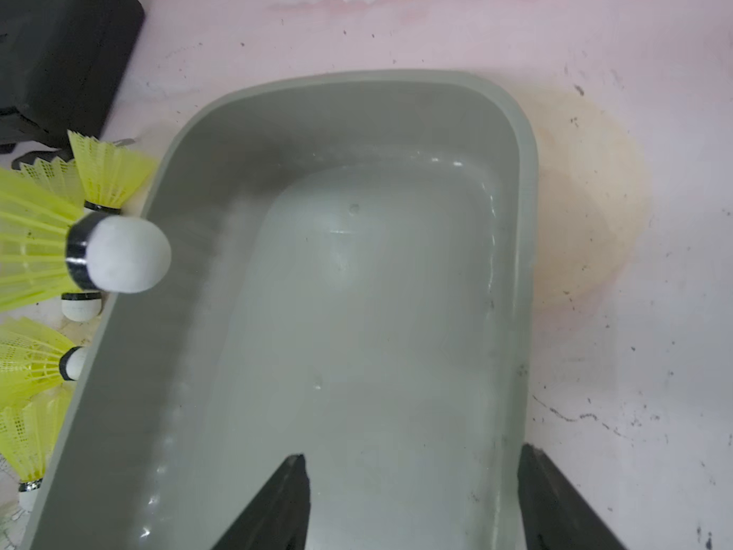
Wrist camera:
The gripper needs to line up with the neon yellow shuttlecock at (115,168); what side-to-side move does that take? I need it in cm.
26.6 left
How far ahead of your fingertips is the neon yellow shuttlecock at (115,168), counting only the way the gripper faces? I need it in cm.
25.7
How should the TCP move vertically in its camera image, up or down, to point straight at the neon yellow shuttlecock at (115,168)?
up
